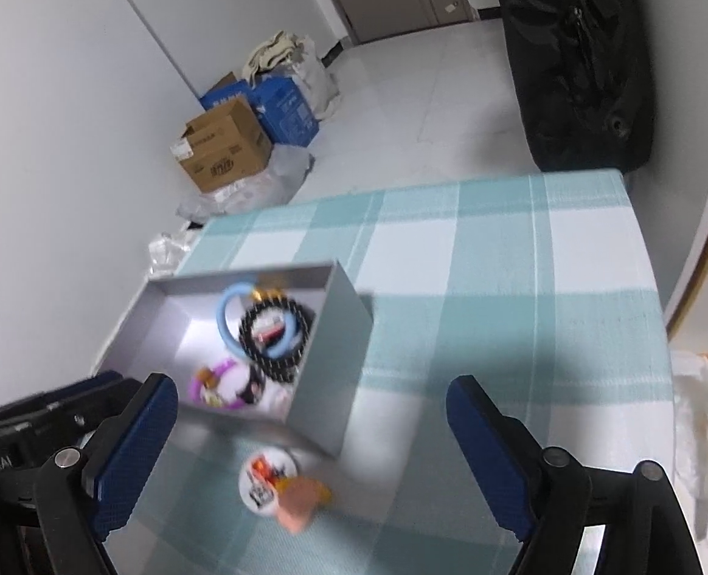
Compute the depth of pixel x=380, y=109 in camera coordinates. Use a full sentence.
Pixel x=380, y=109 sits 139.7 centimetres from the camera.

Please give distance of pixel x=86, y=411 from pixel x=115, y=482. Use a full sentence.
Going straight from pixel x=86, y=411 to pixel x=115, y=482 covers 9.5 centimetres.

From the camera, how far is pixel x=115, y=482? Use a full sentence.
Pixel x=115, y=482 sits 6.1 centimetres from the camera.

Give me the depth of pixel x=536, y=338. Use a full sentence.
In camera coordinates, pixel x=536, y=338 has a depth of 19.8 centimetres.

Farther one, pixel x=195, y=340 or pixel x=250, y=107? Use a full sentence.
Comparing how far pixel x=195, y=340 and pixel x=250, y=107 are from the camera, the farther is pixel x=250, y=107.

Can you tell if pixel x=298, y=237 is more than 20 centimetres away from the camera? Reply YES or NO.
YES

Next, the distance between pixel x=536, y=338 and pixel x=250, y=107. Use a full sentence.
Pixel x=250, y=107 lies at a distance from pixel x=536, y=338 of about 121.1 centimetres.

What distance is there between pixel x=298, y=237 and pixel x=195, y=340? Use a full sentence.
The vector from pixel x=298, y=237 to pixel x=195, y=340 has a length of 13.4 centimetres.

